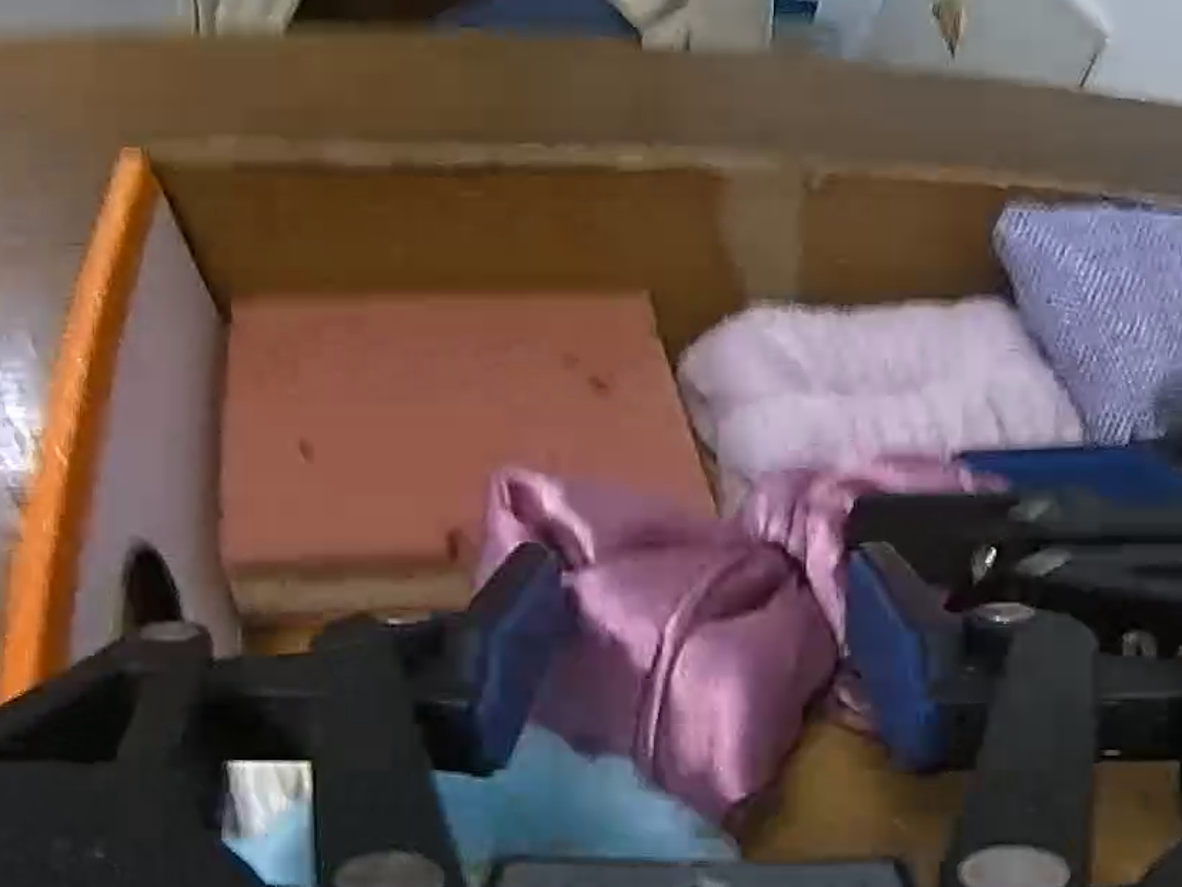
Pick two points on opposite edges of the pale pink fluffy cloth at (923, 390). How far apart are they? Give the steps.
Physical size ≈ 9.0 cm
Edge pixels: (690, 411), (1057, 379)
Apparent size = √((1057 − 690)² + (411 − 379)²) = 368 px
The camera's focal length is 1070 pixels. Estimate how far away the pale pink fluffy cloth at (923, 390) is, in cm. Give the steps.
Distance from the camera = focal length × physical size ÷ apparent size = 1070 × 9.0 ÷ 368 = 26.2 cm
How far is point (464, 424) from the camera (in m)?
0.214
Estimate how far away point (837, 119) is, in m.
0.418
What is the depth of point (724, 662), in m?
0.164
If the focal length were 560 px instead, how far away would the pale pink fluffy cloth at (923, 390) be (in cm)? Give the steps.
Distance from the camera = focal length × physical size ÷ apparent size = 560 × 9.0 ÷ 368 = 13.7 cm
